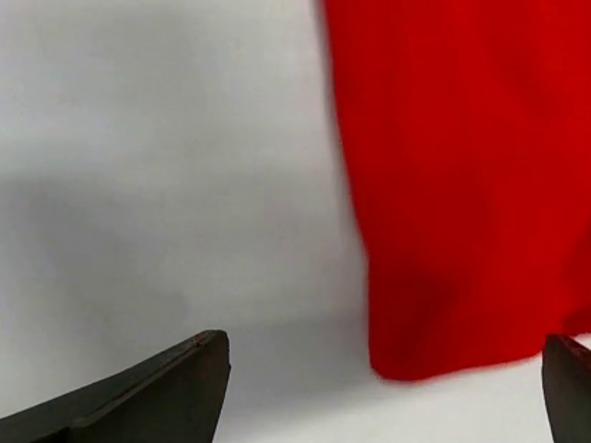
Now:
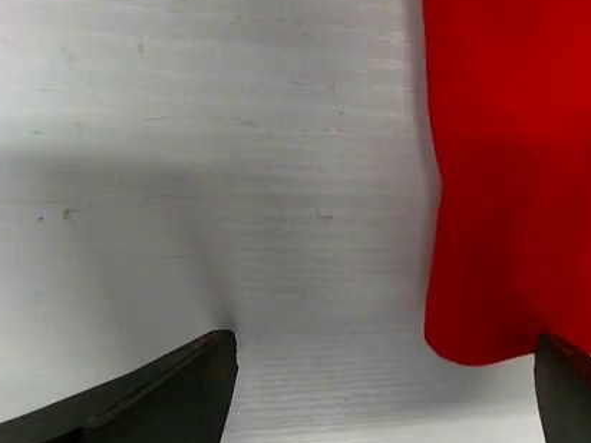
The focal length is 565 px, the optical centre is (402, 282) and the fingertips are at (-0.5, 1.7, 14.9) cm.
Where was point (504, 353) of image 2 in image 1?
[434, 369]
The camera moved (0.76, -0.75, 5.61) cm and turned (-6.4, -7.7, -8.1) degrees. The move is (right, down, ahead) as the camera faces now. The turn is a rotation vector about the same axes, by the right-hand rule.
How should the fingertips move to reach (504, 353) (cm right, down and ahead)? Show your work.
Same point in image 1: (434, 369)
Lens distortion: small
Without the rotation = (434, 369) rotated by (6.4, 7.7, 8.1) degrees = (502, 315)
Disparity in y = 315 − 353 = -38 px
Pixels from centre = 315 − 282 = 33 px
Depth = (focal length × move down − pixels from centre × move ahead) / disparity = (565 × (-0.75) − 33 × 5.61) / (-38) = (-423.75 − 185.13) / (-38) = -608.88 / (-38) = 16.0 cm
Right of the camera = (x − centre x) × depth / focal length = (504 − 402) × 16.0 / 565 = 2.9 cm
Down from the camera = (y − centre y) × depth / focal length = (353 − 282) × 16.0 / 565 = 2.0 cm
Offset = (right, down, depth) − fingertips = (2.9, 2.0, 16.0) − (-0.5, 1.7, 14.9) = (3.4, 0.3, 1.1) cm
If I closed now, would that point be between the fingertips? maybe
